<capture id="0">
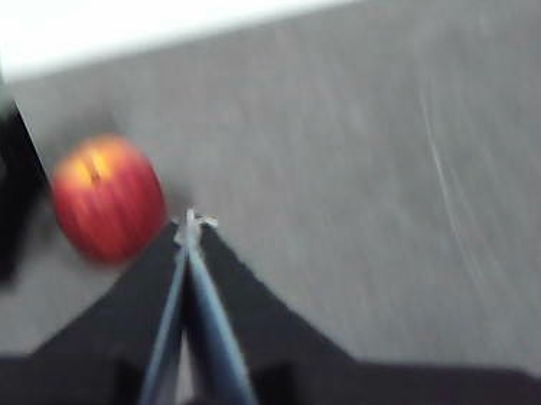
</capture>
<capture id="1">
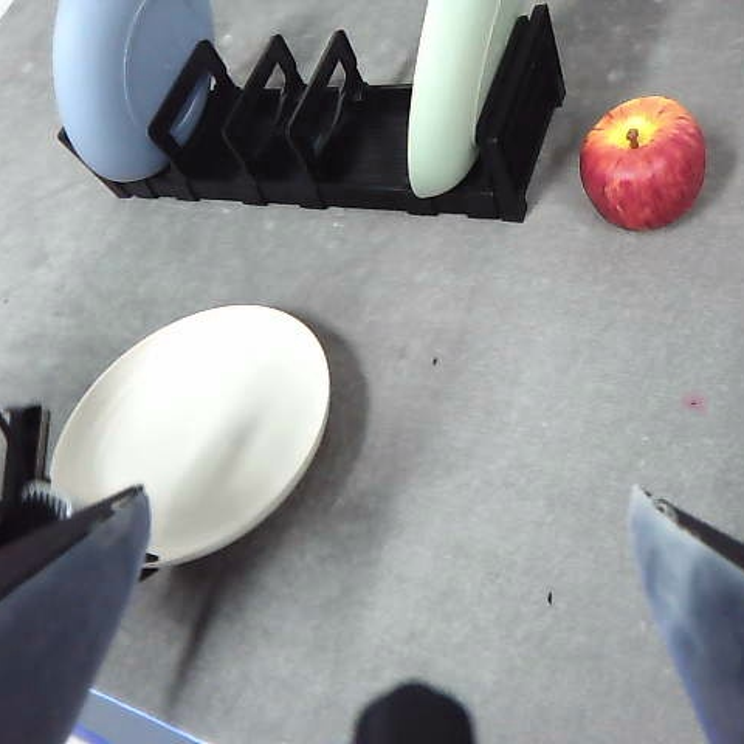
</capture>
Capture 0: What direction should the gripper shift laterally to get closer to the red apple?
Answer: Left.
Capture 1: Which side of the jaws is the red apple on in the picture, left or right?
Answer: Right.
